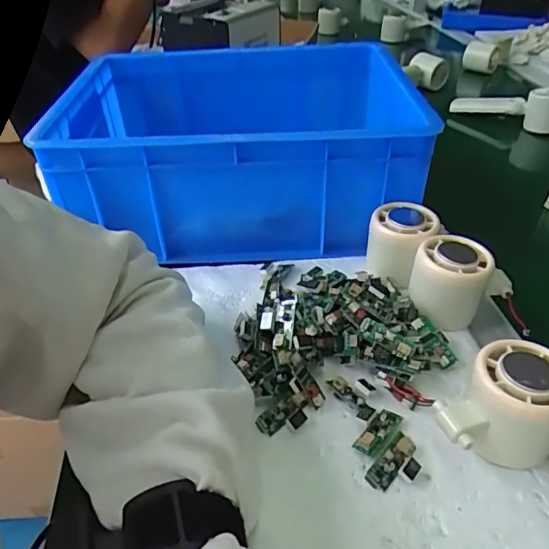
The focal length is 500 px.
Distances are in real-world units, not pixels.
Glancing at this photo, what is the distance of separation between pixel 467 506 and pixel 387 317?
0.430 ft

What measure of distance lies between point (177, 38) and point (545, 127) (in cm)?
55.0

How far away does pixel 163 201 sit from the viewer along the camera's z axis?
0.441 meters

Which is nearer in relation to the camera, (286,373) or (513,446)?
(513,446)

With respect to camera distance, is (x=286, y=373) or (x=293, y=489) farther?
(x=286, y=373)

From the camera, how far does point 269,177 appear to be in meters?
0.421

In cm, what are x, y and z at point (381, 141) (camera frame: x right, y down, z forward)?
(8.5, -10.5, 39.7)

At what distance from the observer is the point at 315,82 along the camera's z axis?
0.595m

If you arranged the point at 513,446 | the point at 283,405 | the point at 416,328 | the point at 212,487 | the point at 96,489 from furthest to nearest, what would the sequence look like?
the point at 416,328 > the point at 283,405 > the point at 513,446 > the point at 96,489 > the point at 212,487

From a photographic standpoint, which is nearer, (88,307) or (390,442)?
(88,307)

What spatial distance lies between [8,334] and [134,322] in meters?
0.062

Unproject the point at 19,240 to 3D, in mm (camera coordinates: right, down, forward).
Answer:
(-125, -17, 246)

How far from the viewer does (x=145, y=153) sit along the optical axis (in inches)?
15.79

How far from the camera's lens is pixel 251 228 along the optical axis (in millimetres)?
468

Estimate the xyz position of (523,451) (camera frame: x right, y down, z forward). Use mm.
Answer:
(140, 99, 281)

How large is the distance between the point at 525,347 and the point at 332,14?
1132 mm

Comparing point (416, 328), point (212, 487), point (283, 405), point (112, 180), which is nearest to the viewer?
point (212, 487)

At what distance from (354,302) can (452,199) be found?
43.3cm

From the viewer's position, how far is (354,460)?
0.297 metres

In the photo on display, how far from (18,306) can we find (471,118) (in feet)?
2.352

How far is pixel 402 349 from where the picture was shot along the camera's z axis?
1.093ft

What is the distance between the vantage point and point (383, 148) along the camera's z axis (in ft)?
1.318

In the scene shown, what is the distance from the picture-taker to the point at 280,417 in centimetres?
31.6
